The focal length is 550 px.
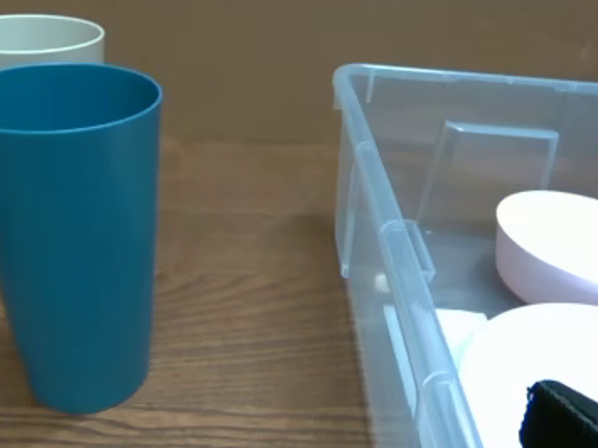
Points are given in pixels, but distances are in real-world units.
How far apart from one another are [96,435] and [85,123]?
0.161 meters

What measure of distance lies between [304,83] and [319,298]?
0.286 m

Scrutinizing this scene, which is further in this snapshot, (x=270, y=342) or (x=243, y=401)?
(x=270, y=342)

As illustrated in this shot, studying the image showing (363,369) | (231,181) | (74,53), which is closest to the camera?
(74,53)

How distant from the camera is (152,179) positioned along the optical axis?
243 mm

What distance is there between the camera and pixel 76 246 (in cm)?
22.4

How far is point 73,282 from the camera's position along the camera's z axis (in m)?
0.234

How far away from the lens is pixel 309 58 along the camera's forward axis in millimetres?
577

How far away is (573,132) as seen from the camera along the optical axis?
1.469ft

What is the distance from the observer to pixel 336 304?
389 mm

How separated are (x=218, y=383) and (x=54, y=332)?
103 millimetres

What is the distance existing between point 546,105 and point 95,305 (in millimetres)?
364

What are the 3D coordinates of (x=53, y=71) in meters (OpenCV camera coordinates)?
(-0.122, -0.076, 0.260)

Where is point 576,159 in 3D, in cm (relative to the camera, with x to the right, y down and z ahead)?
(22.2, -5.2, 45.3)

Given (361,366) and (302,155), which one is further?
(302,155)

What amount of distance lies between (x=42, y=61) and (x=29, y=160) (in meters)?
0.112

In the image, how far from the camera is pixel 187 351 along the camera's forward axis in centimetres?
33.5

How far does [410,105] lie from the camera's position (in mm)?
413

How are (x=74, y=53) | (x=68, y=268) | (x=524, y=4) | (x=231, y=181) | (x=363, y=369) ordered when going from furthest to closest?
(x=524, y=4), (x=231, y=181), (x=363, y=369), (x=74, y=53), (x=68, y=268)

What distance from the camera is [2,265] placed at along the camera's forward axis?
0.766 ft

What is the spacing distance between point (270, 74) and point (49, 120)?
1.134ft

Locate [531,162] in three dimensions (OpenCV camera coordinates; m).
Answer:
(0.188, -0.050, 0.456)

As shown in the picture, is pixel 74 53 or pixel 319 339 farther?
pixel 319 339
